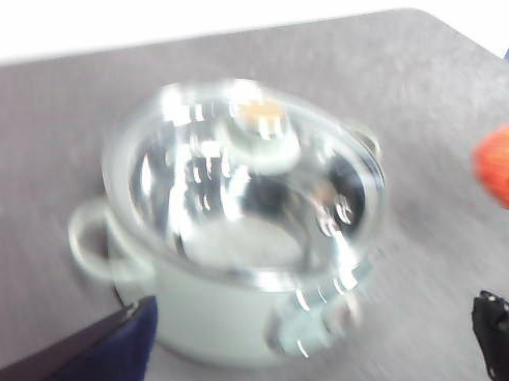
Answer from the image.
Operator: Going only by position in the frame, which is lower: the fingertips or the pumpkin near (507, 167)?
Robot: The fingertips.
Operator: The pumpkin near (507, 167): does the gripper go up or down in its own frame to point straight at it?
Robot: Down.
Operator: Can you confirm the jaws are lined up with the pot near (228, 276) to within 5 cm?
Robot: No.
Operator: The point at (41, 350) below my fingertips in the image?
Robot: Yes.
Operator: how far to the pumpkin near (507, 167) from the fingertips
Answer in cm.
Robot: 34.1 cm.
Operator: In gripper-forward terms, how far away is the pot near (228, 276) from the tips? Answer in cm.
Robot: 17.6 cm.
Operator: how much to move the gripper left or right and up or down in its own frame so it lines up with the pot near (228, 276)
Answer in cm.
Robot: Left by 6.2 cm; down by 8.4 cm.
